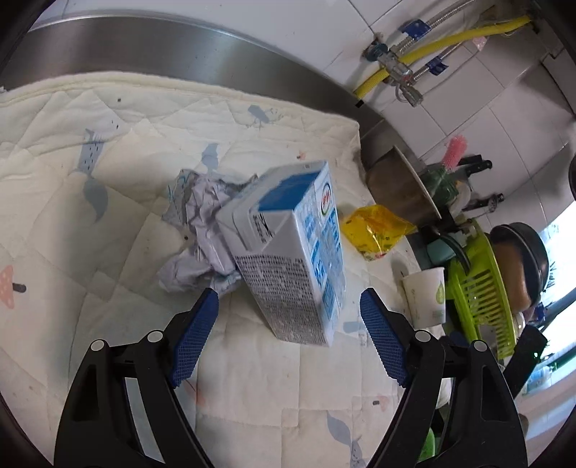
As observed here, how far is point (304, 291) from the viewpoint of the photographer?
0.108 meters

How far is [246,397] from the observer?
11.3 centimetres

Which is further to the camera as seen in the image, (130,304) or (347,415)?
(347,415)

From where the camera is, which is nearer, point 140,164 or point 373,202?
point 140,164

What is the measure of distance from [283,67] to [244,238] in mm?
204

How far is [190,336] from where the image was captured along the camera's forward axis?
7.6cm

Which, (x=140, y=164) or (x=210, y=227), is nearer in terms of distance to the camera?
(x=210, y=227)

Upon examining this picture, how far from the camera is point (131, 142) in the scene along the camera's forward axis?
13.9 centimetres

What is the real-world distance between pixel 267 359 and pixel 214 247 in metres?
0.088

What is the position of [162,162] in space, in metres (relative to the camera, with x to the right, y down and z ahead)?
(-0.108, -0.060, 0.160)

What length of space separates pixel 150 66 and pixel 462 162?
82.7cm

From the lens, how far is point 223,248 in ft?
0.365

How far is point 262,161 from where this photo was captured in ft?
0.804

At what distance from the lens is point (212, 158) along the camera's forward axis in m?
0.199

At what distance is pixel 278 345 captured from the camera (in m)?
0.148

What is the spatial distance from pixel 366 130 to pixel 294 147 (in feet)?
0.988

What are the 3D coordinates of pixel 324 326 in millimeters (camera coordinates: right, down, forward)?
(20, 55, 122)

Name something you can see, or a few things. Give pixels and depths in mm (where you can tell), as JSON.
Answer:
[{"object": "quilted cloth", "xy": [90, 252]}, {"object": "milk carton", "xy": [291, 248], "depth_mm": 95}, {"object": "yellow wrapper", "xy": [374, 230], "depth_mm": 261}]
